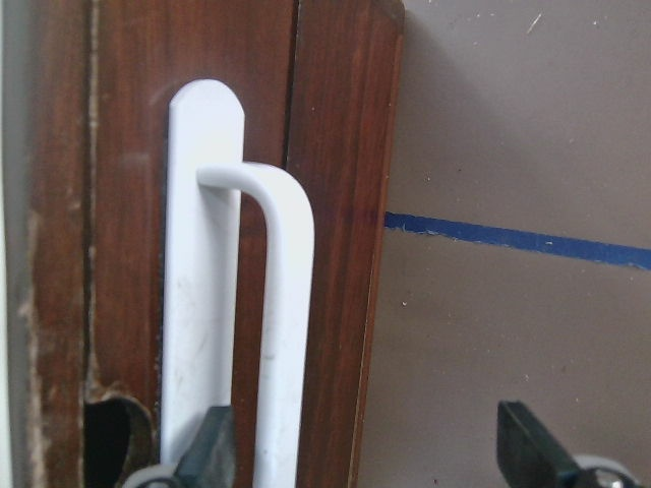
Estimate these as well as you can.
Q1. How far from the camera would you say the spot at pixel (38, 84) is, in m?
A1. about 0.092 meters

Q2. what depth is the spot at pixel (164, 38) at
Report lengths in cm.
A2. about 11.6 centimeters

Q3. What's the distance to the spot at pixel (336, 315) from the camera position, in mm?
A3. about 239 millimeters

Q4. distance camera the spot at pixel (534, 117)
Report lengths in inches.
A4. about 9.4 inches

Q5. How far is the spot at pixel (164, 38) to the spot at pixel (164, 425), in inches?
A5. about 4.1 inches

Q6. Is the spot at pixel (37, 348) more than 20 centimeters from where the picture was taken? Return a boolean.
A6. false

